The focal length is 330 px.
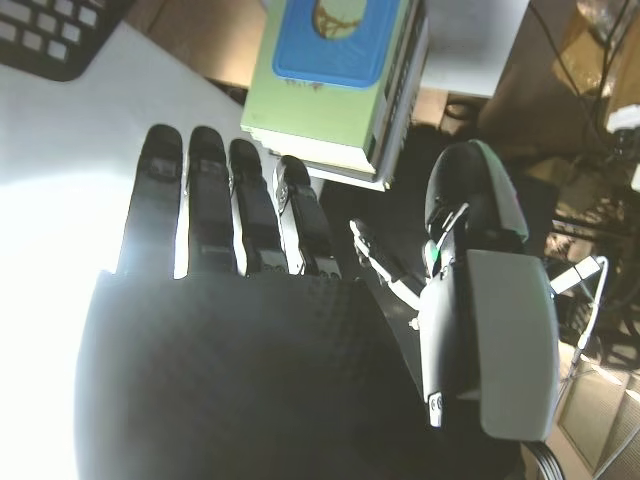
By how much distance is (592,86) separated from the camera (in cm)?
88.4

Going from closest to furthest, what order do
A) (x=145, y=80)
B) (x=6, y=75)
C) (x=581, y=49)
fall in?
1. (x=6, y=75)
2. (x=145, y=80)
3. (x=581, y=49)

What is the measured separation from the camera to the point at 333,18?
41.0 centimetres

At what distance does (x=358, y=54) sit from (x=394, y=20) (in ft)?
0.189

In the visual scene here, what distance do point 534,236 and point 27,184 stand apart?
138.0cm

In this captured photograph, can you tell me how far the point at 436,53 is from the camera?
0.612 metres

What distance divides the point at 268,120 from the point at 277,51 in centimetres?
9.1

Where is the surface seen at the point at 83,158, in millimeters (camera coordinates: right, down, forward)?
(-303, -129, 401)

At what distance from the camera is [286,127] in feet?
1.406

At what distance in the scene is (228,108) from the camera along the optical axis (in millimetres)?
588

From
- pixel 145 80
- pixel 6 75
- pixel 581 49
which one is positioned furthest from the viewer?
pixel 581 49

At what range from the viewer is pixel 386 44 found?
395 mm

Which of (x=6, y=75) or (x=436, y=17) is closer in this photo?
(x=6, y=75)

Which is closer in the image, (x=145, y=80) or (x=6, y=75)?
(x=6, y=75)

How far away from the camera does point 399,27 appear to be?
40.8cm

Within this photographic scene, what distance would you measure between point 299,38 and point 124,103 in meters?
0.241

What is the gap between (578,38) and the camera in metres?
0.868

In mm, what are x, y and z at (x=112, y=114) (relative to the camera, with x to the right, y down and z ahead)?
(-276, -189, 414)

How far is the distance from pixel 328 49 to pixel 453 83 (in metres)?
0.413

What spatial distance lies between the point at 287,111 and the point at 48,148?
27.9 cm

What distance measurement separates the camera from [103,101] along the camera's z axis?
39.9 cm

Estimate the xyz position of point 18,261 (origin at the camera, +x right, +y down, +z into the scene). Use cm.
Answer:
(-35.6, -0.2, 36.8)

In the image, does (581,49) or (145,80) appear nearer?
(145,80)
